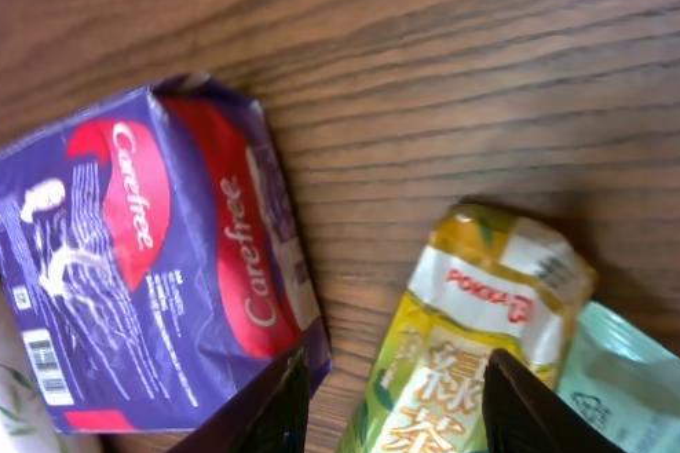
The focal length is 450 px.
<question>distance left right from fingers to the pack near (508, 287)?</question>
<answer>1.2 inches right.</answer>
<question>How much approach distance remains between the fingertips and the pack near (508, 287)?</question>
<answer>1.2 inches.</answer>
